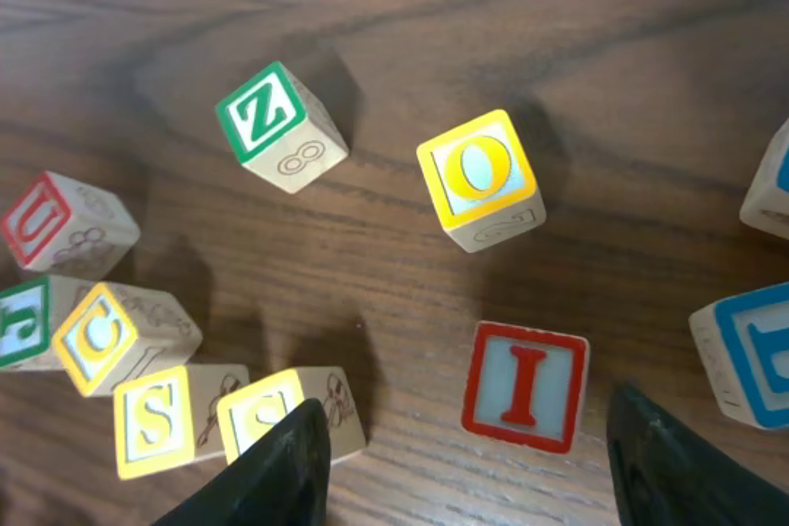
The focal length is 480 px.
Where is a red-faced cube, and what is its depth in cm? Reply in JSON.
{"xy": [525, 387], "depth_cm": 12.1}
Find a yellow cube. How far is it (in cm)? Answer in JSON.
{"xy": [168, 437], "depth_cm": 14.7}
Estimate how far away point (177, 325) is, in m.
0.18
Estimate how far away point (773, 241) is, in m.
0.14
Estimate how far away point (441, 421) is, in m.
0.15
